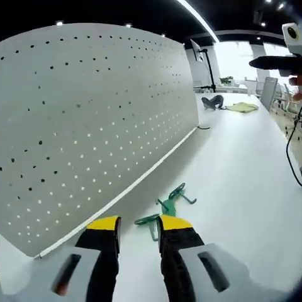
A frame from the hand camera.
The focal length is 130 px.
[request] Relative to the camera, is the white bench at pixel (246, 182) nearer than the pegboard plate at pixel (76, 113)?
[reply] No
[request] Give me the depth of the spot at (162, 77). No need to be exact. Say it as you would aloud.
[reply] Thirty-two centimetres
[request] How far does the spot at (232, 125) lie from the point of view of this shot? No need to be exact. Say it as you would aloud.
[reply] Fifty centimetres
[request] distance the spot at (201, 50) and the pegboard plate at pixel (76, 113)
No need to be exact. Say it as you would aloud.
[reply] Two hundred twenty-seven centimetres
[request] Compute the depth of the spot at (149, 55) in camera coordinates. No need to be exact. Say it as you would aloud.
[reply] Twenty-seven centimetres
